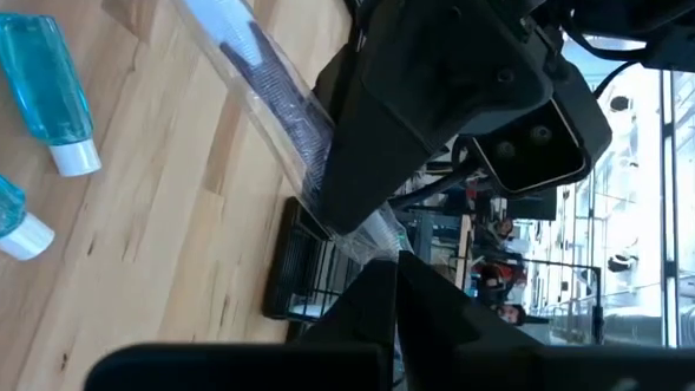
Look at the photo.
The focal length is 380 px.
From where the picture was taken, the surface at column 25, row 272 is about 23.6 cm away.
Of the surface at column 333, row 122 and the surface at column 682, row 193, the one in front from the camera's view is the surface at column 333, row 122.
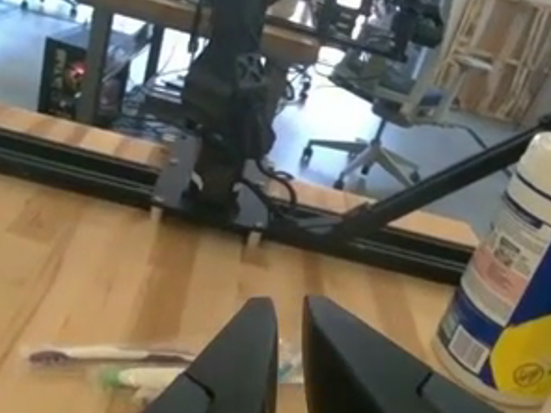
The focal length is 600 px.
From where the picture was taken, the surface at column 12, row 393 is about 38.0 cm away.
Of the surface at column 26, row 222 and the surface at column 255, row 186, the one in front from the camera's view is the surface at column 26, row 222.
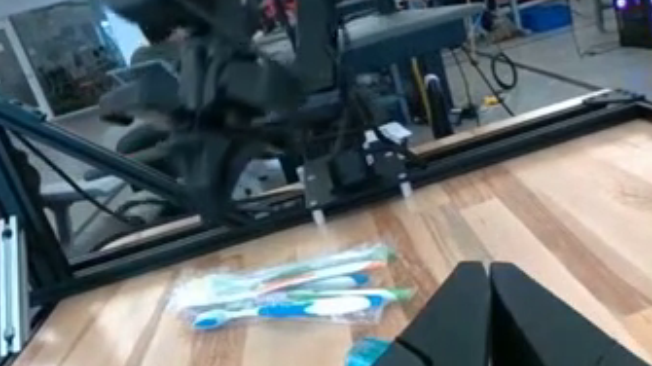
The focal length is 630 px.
From where the picture was taken, the surface at column 133, row 94 is about 48.4 cm away.
Of the surface at column 10, row 275 and the surface at column 283, row 318, the one in front from the camera's view is the surface at column 283, row 318.
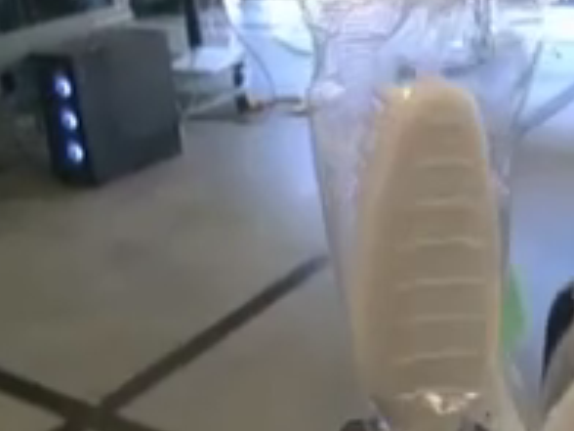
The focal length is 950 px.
From where the picture was taken, the surface at column 62, row 362 is about 226.5 cm away.
Of the surface at column 434, row 277 and the surface at column 39, row 194, the one in front from the camera's view is the surface at column 434, row 277.
